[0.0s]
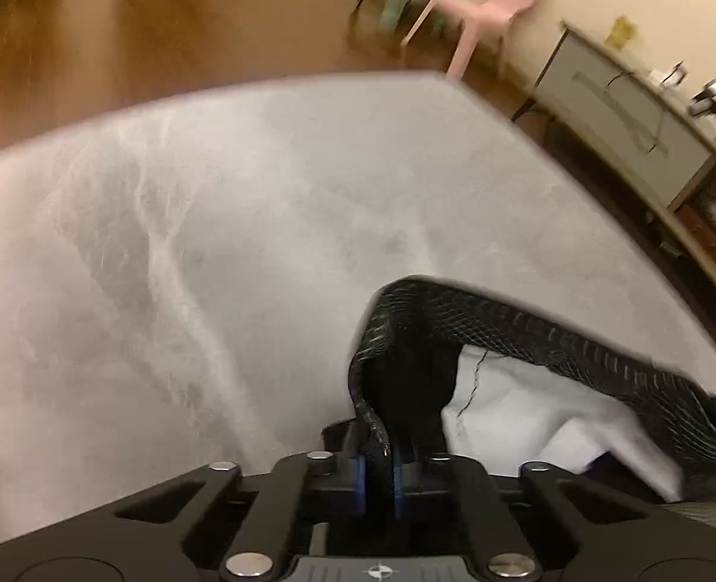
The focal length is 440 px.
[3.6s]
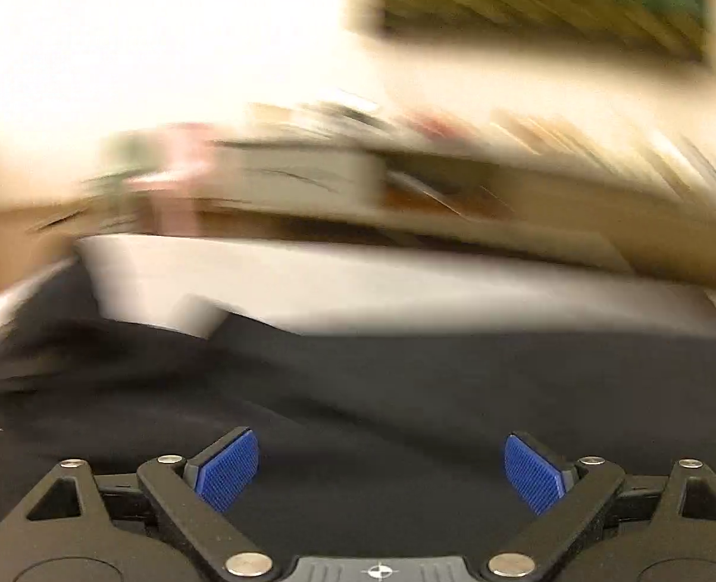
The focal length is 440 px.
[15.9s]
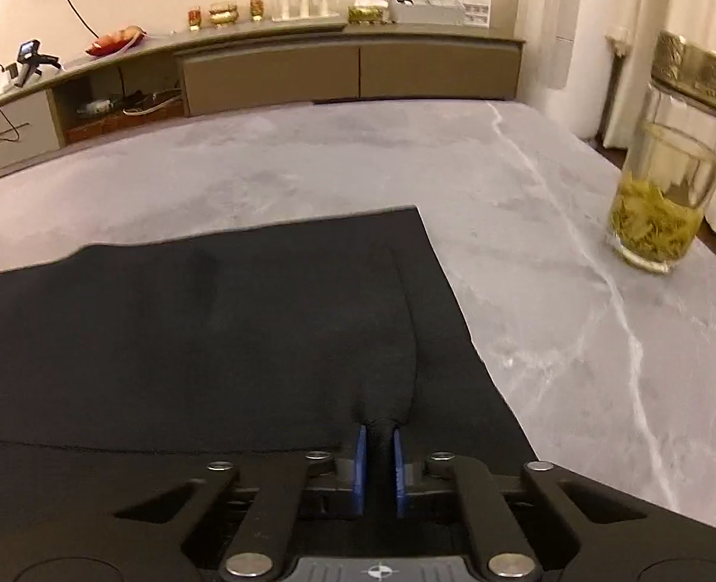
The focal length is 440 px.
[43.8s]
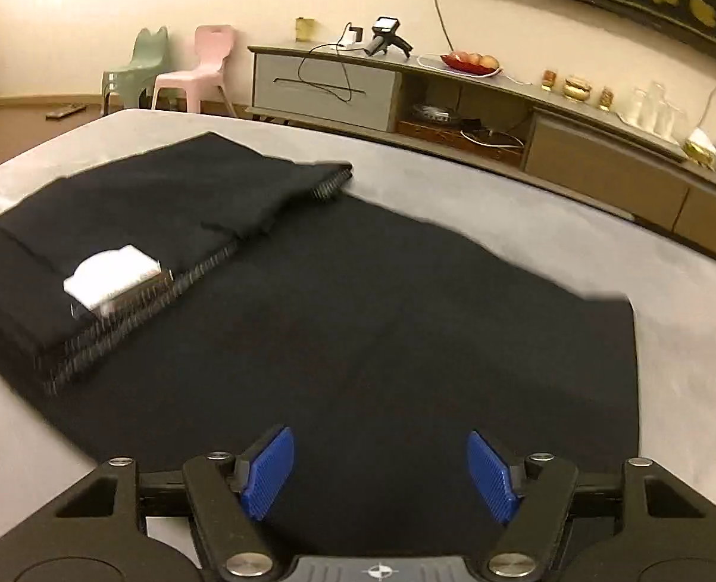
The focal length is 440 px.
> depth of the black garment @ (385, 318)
Around 258 mm
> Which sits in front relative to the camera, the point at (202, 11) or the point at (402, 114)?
The point at (402, 114)
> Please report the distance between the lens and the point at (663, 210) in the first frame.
Around 1034 mm
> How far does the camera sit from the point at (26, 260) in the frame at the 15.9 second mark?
Around 251 mm
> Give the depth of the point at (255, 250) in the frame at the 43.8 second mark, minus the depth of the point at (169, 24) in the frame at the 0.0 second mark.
-1125 mm
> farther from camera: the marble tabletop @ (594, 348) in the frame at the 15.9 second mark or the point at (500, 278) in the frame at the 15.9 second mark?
The point at (500, 278) in the frame at the 15.9 second mark
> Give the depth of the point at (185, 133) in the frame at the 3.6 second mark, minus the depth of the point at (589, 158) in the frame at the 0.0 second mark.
648 mm
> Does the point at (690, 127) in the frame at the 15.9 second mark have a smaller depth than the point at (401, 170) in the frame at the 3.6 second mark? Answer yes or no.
Yes
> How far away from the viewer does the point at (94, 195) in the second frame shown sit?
Around 2046 mm
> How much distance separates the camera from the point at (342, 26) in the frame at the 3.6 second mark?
Around 1580 mm
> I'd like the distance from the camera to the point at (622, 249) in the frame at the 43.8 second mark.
Around 388 mm
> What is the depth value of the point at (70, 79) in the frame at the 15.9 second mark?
Around 1112 mm
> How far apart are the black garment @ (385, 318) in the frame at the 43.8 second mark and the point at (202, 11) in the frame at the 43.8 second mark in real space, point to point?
Around 2293 mm
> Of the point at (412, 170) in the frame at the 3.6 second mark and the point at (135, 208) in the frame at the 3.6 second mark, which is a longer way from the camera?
The point at (135, 208) in the frame at the 3.6 second mark
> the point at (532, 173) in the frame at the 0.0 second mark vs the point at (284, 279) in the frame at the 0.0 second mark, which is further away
The point at (532, 173) in the frame at the 0.0 second mark
